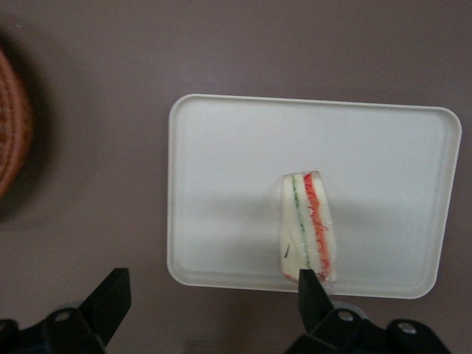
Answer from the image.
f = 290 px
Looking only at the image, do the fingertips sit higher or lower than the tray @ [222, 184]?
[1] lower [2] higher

1

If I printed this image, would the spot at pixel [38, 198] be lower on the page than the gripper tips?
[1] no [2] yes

1

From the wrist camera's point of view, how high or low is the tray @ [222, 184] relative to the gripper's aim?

0.3 inches up

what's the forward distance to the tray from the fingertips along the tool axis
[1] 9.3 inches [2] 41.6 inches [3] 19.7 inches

1

